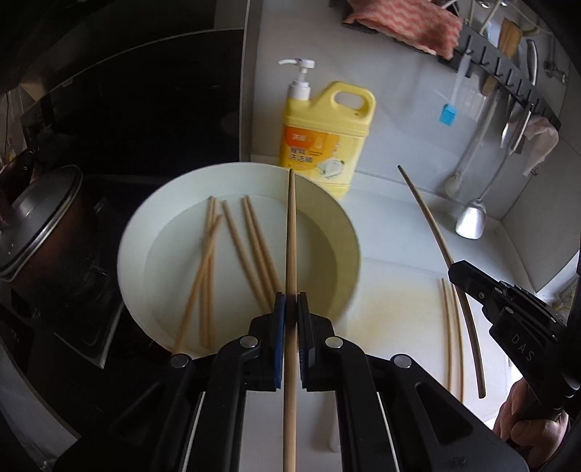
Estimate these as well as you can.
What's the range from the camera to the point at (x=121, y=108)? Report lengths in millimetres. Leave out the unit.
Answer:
274
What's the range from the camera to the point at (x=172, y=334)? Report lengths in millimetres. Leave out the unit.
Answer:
205
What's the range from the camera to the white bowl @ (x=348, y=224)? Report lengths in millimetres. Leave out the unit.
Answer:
274
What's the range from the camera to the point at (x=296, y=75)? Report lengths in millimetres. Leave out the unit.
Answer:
307
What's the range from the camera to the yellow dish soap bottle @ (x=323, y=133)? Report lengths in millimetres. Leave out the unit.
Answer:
305
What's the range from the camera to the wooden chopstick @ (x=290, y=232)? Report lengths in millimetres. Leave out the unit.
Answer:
160
